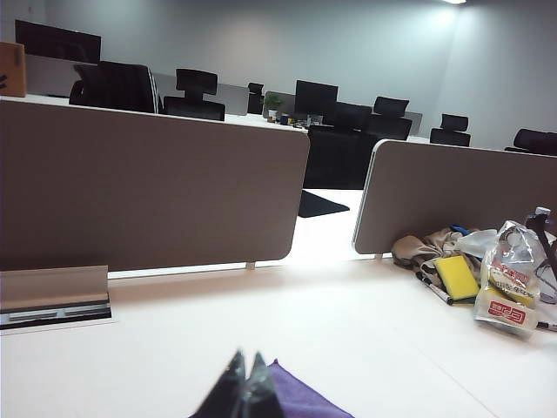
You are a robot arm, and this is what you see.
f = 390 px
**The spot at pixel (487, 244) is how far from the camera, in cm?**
98.7 cm

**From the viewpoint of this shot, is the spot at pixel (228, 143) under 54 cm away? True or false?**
False

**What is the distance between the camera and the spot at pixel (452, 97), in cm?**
563.7 cm

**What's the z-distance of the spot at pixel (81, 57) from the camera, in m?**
4.186 m

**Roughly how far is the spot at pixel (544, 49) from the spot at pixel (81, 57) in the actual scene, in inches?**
200.3 in

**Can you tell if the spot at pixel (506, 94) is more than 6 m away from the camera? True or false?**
False

